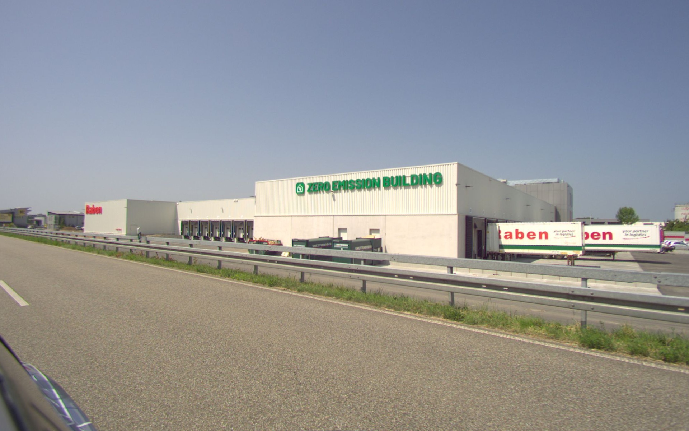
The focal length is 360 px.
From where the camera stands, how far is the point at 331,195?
36500 mm

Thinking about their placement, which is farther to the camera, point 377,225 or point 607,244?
point 607,244

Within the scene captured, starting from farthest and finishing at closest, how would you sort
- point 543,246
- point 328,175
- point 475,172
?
1. point 328,175
2. point 475,172
3. point 543,246

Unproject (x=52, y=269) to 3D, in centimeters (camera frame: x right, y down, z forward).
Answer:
(-918, 171, 1145)

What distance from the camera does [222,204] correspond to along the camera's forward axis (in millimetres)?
74827

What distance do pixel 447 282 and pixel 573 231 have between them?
1351 centimetres

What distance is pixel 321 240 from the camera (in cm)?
3201

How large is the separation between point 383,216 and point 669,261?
34.0 metres

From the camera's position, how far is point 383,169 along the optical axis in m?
32.7

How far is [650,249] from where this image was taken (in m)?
38.1

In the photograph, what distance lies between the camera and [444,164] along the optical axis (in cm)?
2929

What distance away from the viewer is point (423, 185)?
30.3 m

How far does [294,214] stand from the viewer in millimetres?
39583

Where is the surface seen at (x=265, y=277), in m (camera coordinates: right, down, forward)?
(-4.92, 4.10, 23.89)

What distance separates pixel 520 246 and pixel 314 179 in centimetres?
2060

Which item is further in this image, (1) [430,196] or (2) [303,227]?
(2) [303,227]

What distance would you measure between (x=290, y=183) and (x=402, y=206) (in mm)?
14241

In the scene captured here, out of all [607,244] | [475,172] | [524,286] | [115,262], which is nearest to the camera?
[115,262]

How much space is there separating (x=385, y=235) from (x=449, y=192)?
22.1ft

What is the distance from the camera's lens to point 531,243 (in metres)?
30.7

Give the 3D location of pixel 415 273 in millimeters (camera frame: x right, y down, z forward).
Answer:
(5813, 4360, 27148)

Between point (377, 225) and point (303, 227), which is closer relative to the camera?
point (377, 225)

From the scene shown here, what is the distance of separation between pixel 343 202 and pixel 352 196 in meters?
1.29
